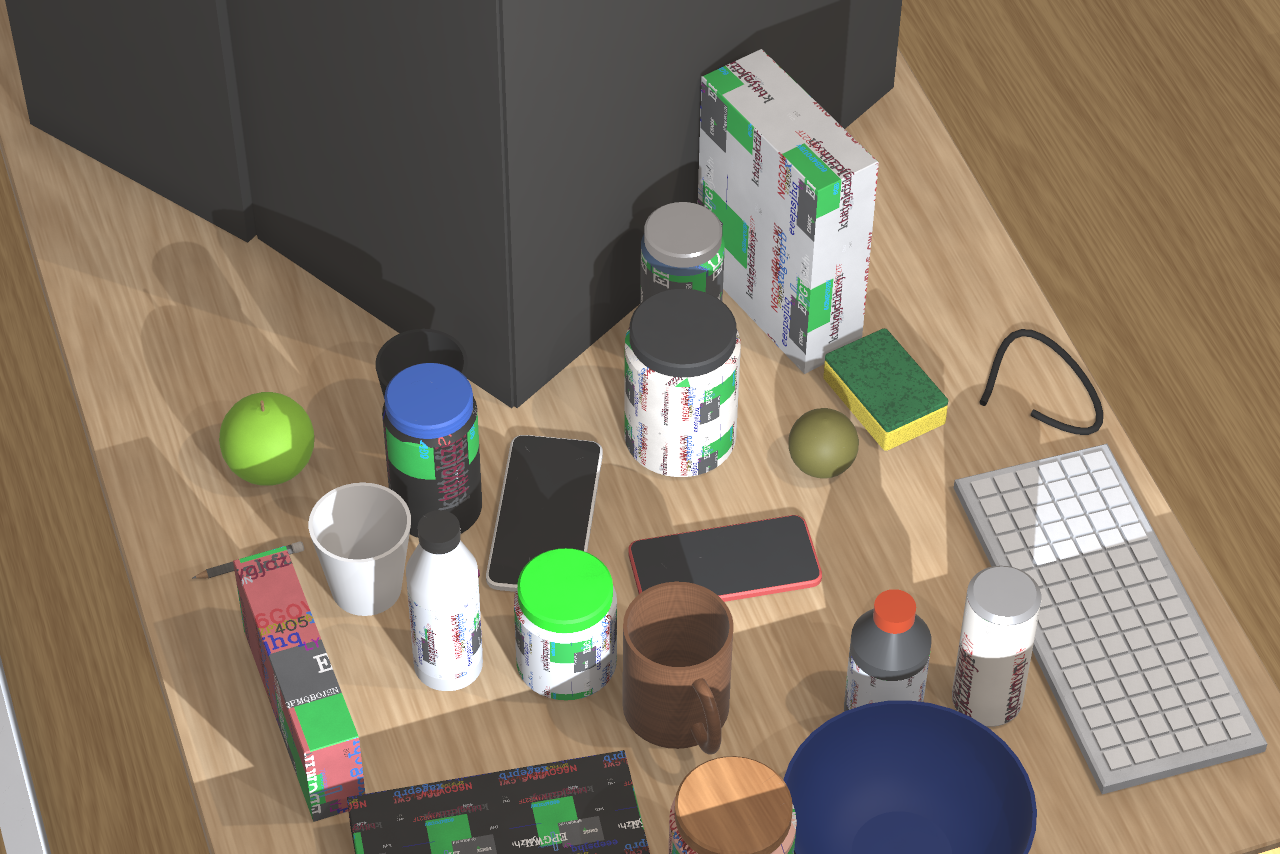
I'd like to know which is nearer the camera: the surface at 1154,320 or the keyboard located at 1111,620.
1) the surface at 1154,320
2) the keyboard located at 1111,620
2
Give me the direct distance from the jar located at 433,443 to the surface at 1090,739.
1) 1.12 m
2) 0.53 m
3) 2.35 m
2
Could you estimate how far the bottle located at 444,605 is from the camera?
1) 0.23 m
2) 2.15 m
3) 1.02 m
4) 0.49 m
2
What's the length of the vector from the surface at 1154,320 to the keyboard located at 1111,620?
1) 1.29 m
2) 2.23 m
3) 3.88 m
1
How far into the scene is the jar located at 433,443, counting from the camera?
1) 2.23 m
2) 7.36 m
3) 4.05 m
1
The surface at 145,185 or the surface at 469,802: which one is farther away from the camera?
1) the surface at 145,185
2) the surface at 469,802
1
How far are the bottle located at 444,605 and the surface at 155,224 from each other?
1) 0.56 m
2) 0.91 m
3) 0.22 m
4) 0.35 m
1
